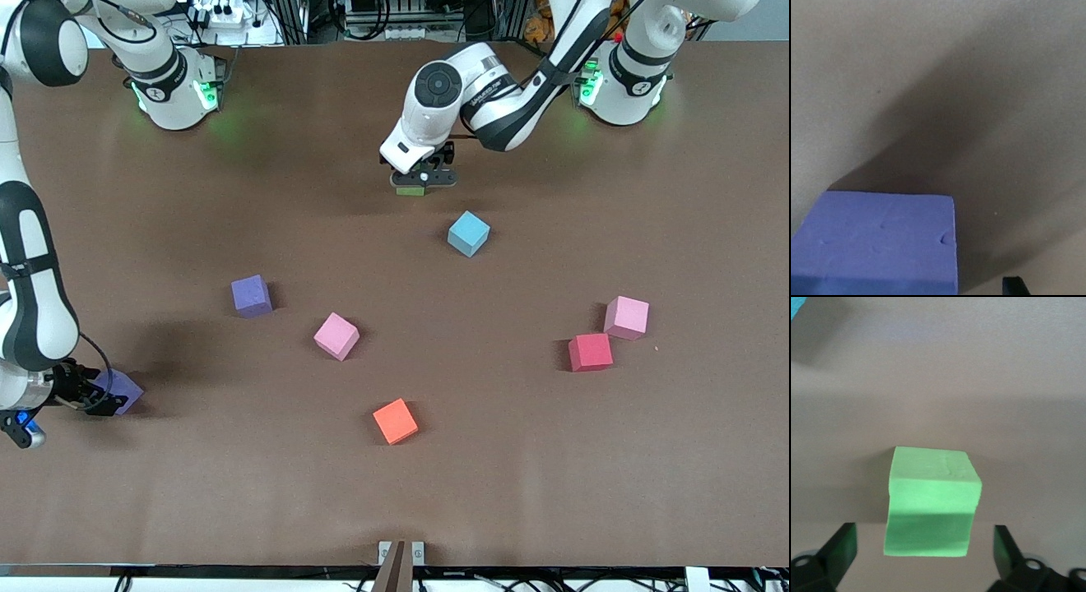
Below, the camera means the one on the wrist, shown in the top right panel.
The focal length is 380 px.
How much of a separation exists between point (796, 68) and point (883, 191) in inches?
2.56

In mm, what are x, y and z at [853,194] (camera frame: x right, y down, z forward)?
(-38, 21, 170)

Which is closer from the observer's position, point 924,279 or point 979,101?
point 924,279

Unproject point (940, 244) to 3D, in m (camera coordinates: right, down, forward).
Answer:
(0.000, 0.035, 0.136)

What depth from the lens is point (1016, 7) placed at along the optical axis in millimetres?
143

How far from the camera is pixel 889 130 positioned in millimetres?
162

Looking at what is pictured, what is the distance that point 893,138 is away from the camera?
16.3 cm

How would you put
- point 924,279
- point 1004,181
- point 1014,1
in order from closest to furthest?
point 924,279 < point 1014,1 < point 1004,181

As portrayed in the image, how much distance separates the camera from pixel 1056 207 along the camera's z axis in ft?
0.558

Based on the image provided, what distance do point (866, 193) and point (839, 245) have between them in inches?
1.59

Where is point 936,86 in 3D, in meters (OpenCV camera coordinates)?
(-0.001, -0.025, 0.155)

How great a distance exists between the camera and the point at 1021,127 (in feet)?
0.522

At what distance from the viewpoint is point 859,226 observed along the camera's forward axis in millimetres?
145

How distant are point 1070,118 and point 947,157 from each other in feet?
0.174

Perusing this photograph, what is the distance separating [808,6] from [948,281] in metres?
0.114

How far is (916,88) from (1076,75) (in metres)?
0.064

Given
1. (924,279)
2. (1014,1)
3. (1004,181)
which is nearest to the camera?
(924,279)

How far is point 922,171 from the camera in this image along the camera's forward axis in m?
0.168

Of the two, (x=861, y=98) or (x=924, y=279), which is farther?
(x=861, y=98)

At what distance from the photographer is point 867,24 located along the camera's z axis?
14.7 centimetres

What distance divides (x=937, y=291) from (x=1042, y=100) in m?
0.085

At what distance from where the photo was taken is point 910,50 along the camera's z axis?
15.0cm

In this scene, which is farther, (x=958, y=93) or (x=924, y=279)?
(x=958, y=93)
